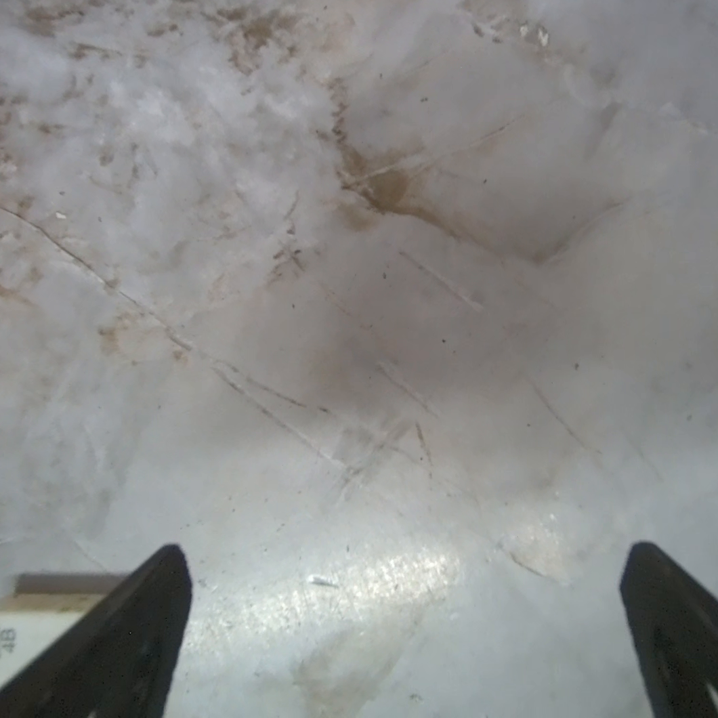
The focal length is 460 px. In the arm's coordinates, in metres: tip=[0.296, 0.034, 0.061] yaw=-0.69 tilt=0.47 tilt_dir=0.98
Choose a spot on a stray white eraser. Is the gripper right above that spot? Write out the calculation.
Stray white eraser: at (28, 620)
Going straight down, the gripper lands at: (419, 484)
Offset right in the picture: about -0.118 m
Offset up in the picture: about -0.038 m
Picture right, in the arm's axes = (cos(yaw), sin(yaw)) = (cos(-0.69), sin(-0.69)) = (0.771, -0.637)
Picture up, in the arm's axes = (-sin(yaw), cos(yaw)) = (0.637, 0.771)
Move = offset right * picture right + offset up * picture up = -0.118 * (0.771, -0.637) + (-0.038) * (0.637, 0.771) = (-0.115, 0.046) m
Target = tip + move = (0.296, 0.034) + (-0.115, 0.046) = (0.181, 0.080) m
Length of the move = sqrt((-0.115)^2 + 0.046^2) = 0.124 m
Lined up (within 0.02 m)? 0.124 >= 0.02, so no
